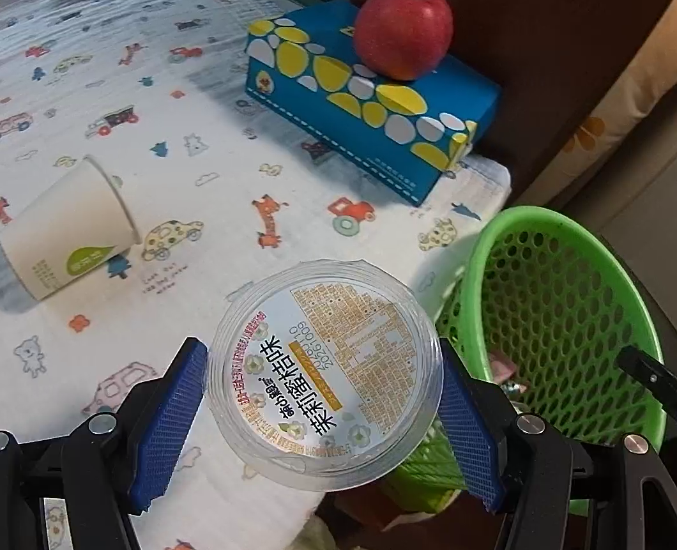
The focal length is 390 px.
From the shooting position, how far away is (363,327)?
0.118m

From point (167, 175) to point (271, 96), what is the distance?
5.48 inches

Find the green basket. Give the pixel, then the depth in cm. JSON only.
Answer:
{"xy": [628, 291], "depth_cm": 33.5}

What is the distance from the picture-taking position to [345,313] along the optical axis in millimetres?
119

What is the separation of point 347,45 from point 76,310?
0.319 meters

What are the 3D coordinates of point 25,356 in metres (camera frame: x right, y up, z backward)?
(-0.197, -0.057, -0.189)

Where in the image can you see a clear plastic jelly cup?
(325, 374)

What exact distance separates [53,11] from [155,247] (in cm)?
48.3

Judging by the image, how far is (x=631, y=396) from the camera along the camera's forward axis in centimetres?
30.7

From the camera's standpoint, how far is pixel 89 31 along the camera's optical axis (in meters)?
0.364

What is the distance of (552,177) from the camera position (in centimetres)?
69.0

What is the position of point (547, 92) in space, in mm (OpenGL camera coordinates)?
(227, 188, -345)

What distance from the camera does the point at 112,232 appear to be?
8.18 inches

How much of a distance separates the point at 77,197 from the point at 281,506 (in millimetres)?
218

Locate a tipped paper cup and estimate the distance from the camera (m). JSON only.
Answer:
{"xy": [69, 237], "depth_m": 0.191}

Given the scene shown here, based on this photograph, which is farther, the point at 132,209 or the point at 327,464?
the point at 132,209

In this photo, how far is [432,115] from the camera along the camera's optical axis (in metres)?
0.289

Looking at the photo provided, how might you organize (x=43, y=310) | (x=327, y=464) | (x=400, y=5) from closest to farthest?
(x=327, y=464) → (x=43, y=310) → (x=400, y=5)

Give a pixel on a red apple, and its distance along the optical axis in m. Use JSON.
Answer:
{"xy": [405, 29], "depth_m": 0.257}

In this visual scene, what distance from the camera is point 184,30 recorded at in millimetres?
413

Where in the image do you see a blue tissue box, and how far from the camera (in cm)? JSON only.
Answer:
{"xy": [366, 93], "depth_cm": 29.4}

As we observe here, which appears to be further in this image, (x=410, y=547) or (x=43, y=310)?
(x=410, y=547)
